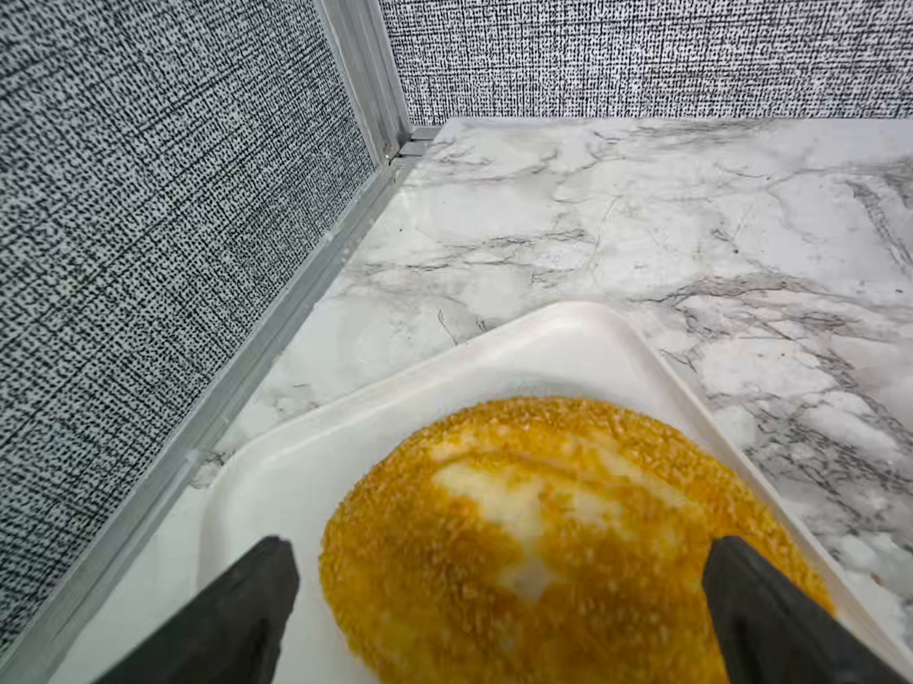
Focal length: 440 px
Do you need to move left to be aligned with the white tray seen at (570, 351)? (yes/no)
No
How far away along the pointing direction is the white tray seen at (570, 351) from the gripper fingertips? No need to be exact.
Approx. 0.13 m
